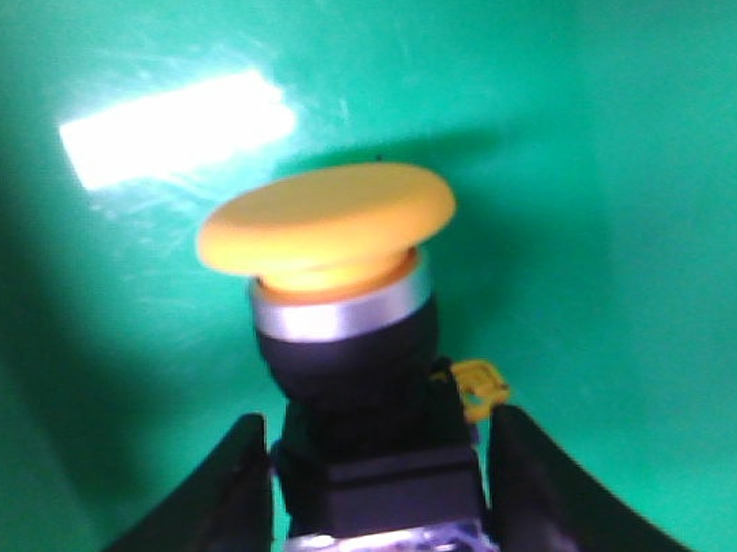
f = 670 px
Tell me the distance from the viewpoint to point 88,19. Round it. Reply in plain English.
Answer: I'd say 13 centimeters.
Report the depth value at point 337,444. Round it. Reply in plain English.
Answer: I'd estimate 10 centimeters.
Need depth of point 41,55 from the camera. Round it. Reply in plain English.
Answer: I'd say 13 centimeters.
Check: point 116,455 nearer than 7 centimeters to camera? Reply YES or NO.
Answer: NO
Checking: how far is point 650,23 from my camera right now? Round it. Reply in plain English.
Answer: It's roughly 13 centimeters from the lens.
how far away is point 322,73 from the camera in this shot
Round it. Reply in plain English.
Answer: Estimated at 13 centimeters.
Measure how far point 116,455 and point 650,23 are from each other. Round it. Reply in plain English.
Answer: Estimated: 14 centimeters.
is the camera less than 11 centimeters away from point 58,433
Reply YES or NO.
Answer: NO
